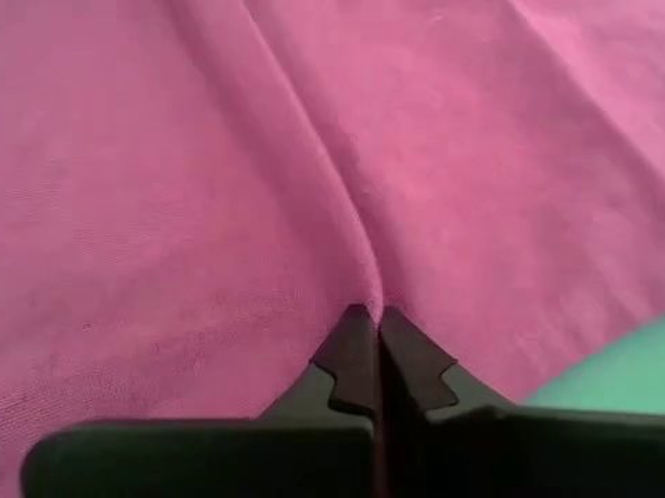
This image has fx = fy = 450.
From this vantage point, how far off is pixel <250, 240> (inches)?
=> approximately 5.1 inches
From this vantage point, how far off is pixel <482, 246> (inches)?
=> approximately 5.5 inches
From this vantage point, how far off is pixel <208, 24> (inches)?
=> approximately 5.9 inches
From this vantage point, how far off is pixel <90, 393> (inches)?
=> approximately 4.3 inches
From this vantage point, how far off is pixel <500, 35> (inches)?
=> approximately 6.7 inches
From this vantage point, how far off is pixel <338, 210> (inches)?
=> approximately 5.3 inches
